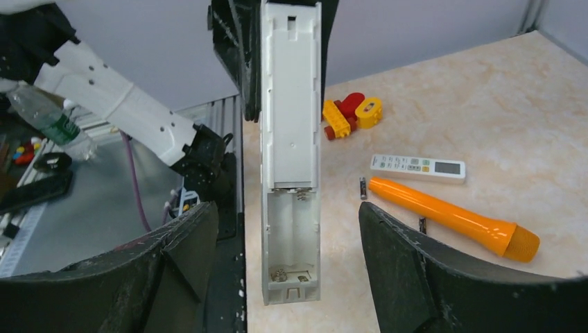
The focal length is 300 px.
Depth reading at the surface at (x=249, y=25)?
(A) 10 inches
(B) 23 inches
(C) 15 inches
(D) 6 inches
(D)
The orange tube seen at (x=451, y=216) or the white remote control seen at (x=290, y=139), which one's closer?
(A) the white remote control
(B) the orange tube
(A)
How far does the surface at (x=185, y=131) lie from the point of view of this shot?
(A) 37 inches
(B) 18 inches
(B)
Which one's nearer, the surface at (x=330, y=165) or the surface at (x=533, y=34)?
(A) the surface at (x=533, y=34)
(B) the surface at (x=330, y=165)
(B)
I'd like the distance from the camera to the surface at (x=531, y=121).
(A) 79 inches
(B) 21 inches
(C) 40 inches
(B)
